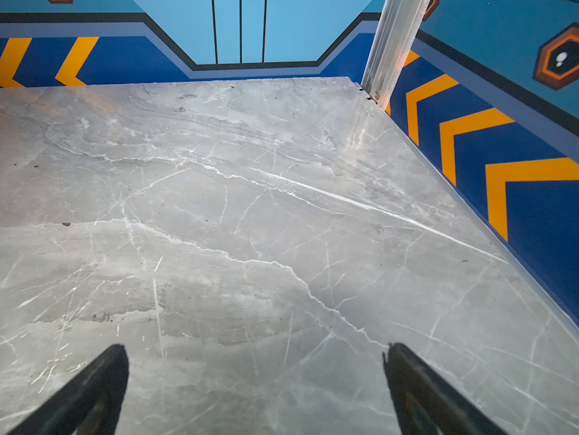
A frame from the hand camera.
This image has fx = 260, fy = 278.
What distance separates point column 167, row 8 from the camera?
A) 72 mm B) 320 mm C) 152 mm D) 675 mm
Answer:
B)
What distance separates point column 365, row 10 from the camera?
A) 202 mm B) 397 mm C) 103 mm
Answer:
B)
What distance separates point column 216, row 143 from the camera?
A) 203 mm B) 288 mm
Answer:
B)
